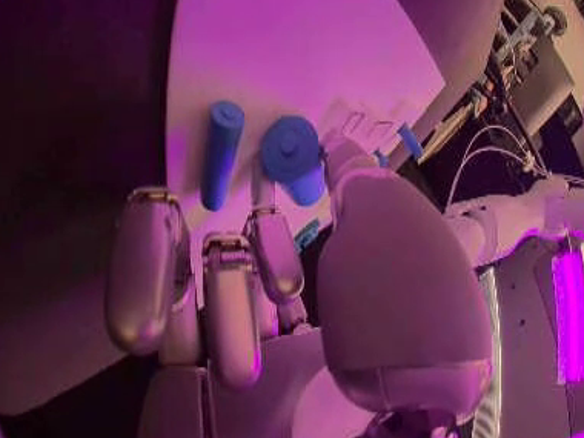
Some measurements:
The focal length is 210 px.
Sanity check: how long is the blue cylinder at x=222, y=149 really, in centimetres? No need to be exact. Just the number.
6
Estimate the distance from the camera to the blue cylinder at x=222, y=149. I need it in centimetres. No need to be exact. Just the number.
9
